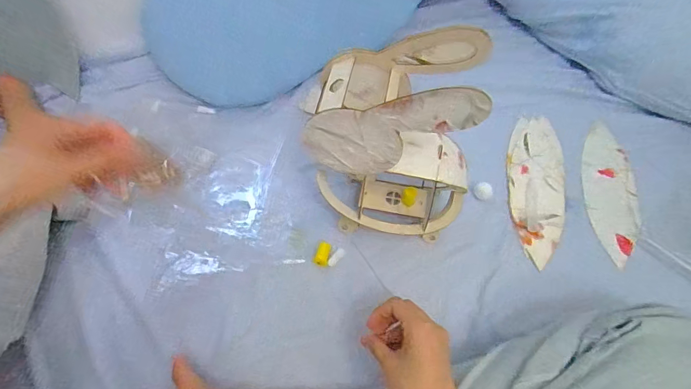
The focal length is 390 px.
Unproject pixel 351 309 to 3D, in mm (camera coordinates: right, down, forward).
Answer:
(8, 153, 523)

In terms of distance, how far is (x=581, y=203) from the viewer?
63.2 centimetres

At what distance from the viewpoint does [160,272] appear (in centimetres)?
56.7

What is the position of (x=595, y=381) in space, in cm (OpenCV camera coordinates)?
(23.8, 17.9, 37.6)

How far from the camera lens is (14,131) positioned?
0.701 meters

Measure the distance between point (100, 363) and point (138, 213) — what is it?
21.8cm

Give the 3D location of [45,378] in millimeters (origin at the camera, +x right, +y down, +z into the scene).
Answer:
(-361, 222, 479)

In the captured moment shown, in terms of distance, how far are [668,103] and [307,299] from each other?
2.337ft

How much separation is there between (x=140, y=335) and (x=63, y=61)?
523mm

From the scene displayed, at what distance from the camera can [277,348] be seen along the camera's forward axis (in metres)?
0.512

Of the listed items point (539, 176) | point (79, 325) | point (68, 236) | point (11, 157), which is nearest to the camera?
point (79, 325)

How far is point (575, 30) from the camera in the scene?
749mm

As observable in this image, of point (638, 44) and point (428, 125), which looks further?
point (638, 44)

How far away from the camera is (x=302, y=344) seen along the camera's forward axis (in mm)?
511

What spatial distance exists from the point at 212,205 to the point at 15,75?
16.54 inches

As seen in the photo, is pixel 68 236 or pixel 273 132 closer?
pixel 68 236

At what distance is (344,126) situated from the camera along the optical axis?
1.350ft

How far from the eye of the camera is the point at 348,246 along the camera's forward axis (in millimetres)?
576

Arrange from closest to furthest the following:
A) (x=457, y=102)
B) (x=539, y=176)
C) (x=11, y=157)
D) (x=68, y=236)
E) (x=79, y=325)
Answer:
(x=457, y=102) → (x=79, y=325) → (x=68, y=236) → (x=539, y=176) → (x=11, y=157)

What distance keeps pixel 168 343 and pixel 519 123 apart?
0.664 m

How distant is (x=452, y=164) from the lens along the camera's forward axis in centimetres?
49.6

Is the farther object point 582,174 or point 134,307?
point 582,174

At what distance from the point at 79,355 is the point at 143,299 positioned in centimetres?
9.3
